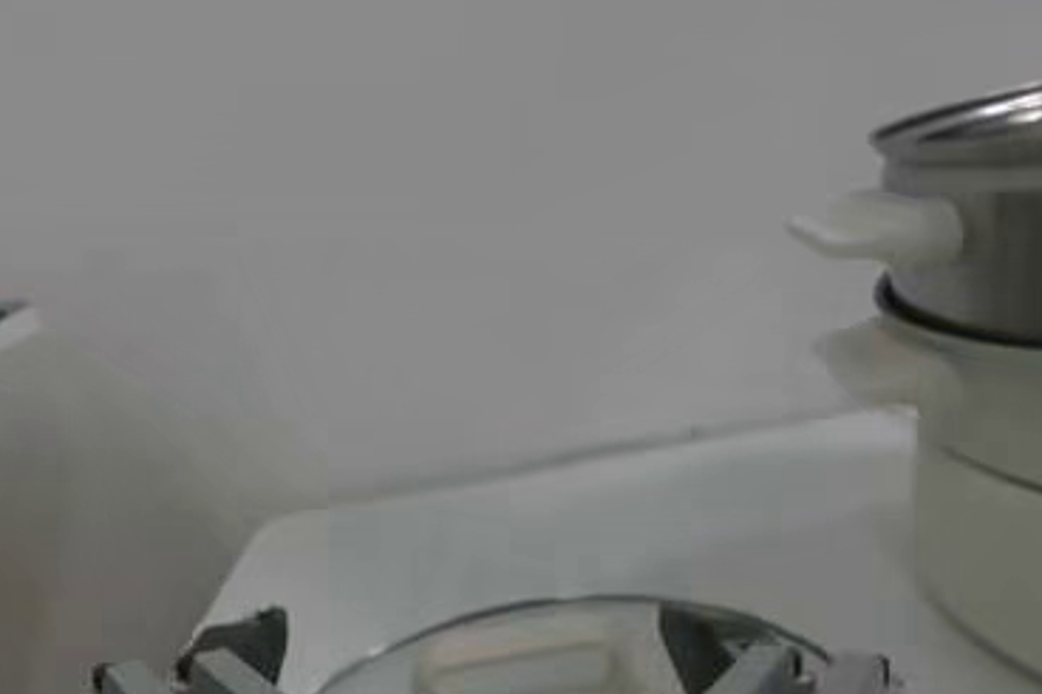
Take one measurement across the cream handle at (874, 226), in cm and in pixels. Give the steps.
Actual size ~ 5.9 cm
Edges: (814, 218), (963, 238)
Size in pixels = sqrt((963 - 814)**2 + (238 - 218)**2) = 150 px
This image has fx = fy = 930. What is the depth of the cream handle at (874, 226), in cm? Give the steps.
Distance from the camera = focal length * actual size / size in pixels = 930 * 5.9 / 150 = 36.6 cm
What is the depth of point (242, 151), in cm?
68.5
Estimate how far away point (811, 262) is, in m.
0.676
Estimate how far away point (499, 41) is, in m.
0.651
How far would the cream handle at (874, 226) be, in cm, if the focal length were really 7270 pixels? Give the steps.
Distance from the camera = focal length * actual size / size in pixels = 7270 * 5.9 / 150 = 286.0 cm
